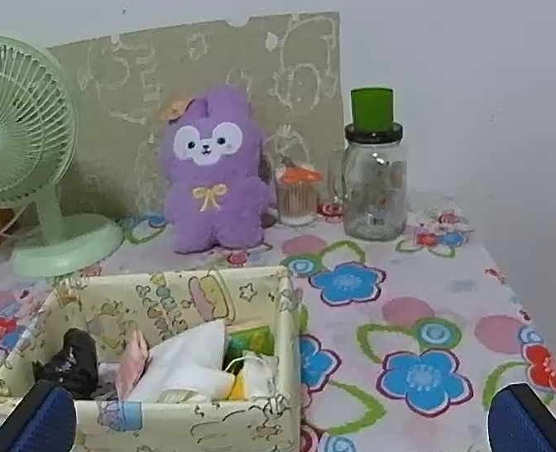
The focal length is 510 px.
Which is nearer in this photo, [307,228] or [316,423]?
[316,423]

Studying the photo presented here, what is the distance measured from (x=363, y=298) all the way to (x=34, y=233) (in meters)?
0.50

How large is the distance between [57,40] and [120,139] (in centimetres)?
18.5

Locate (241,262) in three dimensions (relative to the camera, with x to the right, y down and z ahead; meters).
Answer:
(-0.045, 0.045, 0.619)

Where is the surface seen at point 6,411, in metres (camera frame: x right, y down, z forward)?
(-0.165, 0.111, 0.263)

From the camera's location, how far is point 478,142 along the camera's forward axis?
2.396 feet

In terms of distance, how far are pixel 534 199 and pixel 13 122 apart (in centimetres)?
76.2

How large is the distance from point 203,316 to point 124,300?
67mm

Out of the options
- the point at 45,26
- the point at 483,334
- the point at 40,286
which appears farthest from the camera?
the point at 45,26

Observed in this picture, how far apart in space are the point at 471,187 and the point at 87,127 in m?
0.60

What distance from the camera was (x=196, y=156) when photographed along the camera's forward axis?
64.5cm

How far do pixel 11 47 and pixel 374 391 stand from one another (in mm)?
508

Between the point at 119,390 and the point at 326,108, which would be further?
the point at 326,108

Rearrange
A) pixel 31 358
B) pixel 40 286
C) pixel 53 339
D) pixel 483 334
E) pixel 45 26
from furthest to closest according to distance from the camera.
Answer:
pixel 45 26 → pixel 40 286 → pixel 483 334 → pixel 53 339 → pixel 31 358

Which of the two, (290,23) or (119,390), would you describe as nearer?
(119,390)

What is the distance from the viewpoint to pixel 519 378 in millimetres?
385

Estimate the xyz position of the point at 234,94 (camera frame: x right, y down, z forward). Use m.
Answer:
(-0.061, -0.184, 0.697)

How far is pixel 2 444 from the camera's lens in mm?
80

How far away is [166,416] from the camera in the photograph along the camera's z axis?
0.861 feet

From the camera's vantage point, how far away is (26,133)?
0.52m

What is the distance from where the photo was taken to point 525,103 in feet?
2.30

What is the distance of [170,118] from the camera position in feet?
2.23

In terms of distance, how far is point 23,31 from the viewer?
2.205 feet
